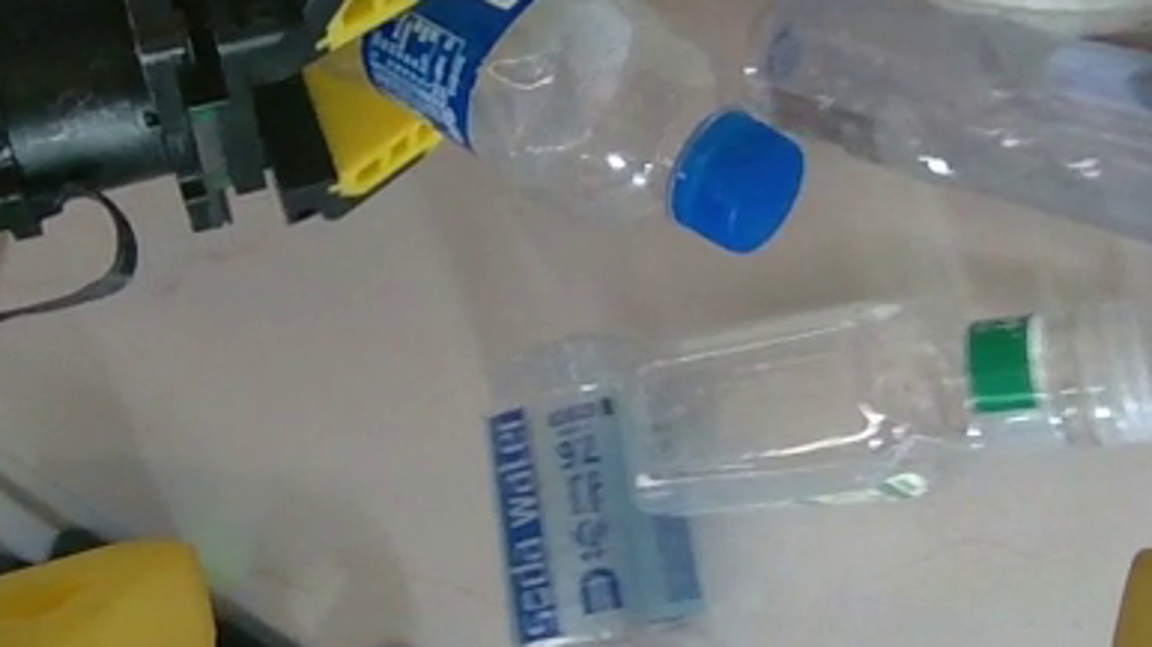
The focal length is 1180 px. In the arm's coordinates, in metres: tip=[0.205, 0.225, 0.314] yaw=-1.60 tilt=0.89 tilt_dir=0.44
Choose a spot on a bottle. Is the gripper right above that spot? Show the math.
Bottle: pixel (580, 111)
Going straight down, the gripper lands at: (1150, 561)
Error right in the image ≈ -0.093 m
Error up in the image ≈ 0.101 m
Image right, in the arm's axes = (cos(yaw), sin(yaw)) = (cos(-1.60), sin(-1.60)) = (-0.029, -1.000)
Image up, in the arm's axes = (-sin(yaw), cos(yaw)) = (1.000, -0.029)
Move = error right × image right + error up × image up = -0.093 × (-0.029, -1.000) + 0.101 × (1.000, -0.029) = (0.104, 0.090) m
Goal = tip + move = (0.205, 0.225) + (0.104, 0.090) = (0.309, 0.315) m
Length of the move = √(0.104² + 0.090²) = 0.138 m
Lined up (within 0.02 m)? 0.138 ≥ 0.02, so no
